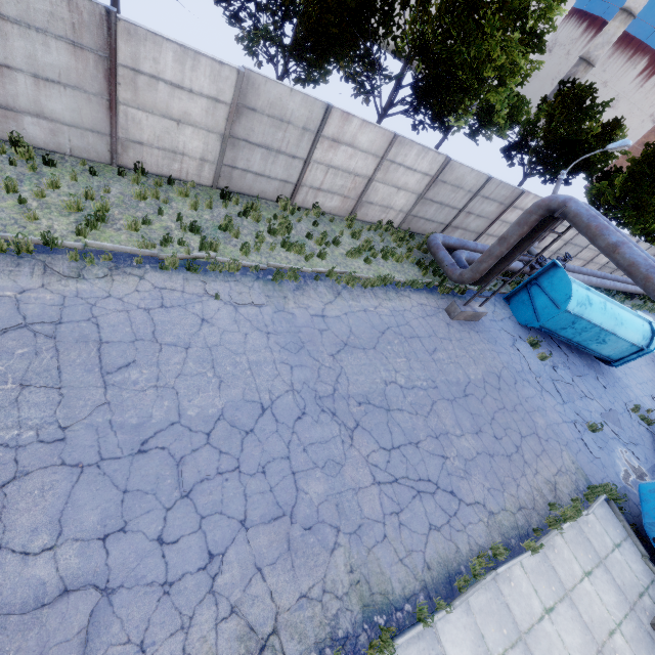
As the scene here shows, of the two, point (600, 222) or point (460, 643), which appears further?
point (600, 222)

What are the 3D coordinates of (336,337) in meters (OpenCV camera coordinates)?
(0.25, 0.28, 9.48)

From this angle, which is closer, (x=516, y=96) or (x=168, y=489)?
(x=168, y=489)

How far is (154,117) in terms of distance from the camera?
9086mm

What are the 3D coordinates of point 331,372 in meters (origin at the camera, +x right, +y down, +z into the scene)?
(0.09, 1.17, 8.59)

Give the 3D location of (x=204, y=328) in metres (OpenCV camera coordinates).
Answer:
(-2.91, 0.01, 7.72)

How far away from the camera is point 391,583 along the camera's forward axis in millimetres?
6070

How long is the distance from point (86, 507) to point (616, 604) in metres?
11.8

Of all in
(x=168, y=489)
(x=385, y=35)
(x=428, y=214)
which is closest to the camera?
(x=168, y=489)

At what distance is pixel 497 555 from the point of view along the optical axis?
7258mm

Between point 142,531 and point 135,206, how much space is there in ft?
26.8

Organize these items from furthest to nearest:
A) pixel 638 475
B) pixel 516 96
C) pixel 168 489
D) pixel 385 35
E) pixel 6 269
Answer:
pixel 516 96 → pixel 638 475 → pixel 385 35 → pixel 6 269 → pixel 168 489

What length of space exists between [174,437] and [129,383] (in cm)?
138

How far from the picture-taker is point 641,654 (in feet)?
24.4

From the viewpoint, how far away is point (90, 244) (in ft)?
25.2

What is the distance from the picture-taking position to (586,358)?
16281mm

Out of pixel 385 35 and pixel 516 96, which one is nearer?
pixel 385 35

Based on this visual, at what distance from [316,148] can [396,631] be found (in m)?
13.0

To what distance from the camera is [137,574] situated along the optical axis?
184 inches

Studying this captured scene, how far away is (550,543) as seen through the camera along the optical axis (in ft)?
27.1

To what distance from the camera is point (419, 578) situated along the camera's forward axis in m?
6.34

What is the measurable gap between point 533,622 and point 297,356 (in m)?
7.56

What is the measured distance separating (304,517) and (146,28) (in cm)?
1125
